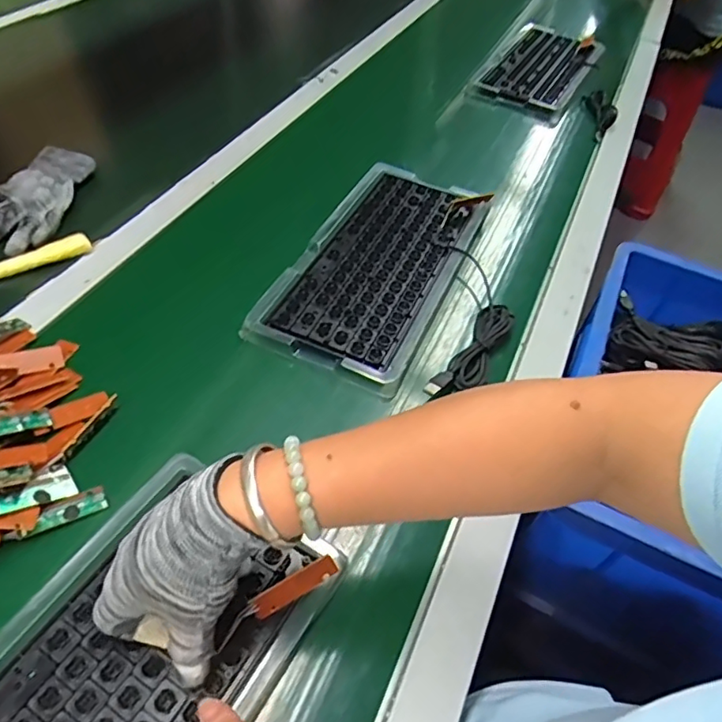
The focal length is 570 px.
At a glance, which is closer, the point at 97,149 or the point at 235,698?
the point at 235,698

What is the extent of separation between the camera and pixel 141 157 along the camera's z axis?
1.823 metres

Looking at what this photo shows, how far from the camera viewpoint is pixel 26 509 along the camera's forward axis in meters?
0.394

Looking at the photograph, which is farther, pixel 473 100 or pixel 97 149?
pixel 97 149

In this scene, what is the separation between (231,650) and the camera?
35.1 cm

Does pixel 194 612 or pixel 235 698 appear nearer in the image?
pixel 194 612

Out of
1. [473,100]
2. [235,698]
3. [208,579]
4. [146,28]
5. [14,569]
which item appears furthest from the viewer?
[146,28]

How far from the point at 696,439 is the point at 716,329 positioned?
0.598 m

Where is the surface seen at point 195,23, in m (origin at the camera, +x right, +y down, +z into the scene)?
(-0.442, -0.902, 1.511)

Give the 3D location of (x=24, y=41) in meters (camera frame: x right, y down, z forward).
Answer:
(-0.893, -0.847, 1.498)

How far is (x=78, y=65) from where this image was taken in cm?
158.7

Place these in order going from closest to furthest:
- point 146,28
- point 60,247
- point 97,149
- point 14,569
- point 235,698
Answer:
point 235,698, point 14,569, point 60,247, point 146,28, point 97,149

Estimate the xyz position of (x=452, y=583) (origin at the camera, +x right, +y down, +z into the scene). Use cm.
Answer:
(6.2, 15.2, 38.7)

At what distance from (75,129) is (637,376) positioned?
188.0cm

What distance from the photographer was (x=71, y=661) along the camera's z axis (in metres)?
0.342

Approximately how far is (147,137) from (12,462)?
1.631 meters

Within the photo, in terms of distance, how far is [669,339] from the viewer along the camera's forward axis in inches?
25.71

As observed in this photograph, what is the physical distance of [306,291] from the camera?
567 mm

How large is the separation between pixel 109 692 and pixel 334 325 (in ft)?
1.086

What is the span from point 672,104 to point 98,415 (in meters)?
2.394

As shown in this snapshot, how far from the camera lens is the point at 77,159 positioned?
0.663 metres

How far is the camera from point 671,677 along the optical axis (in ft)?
1.912

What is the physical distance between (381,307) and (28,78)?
1.553 m
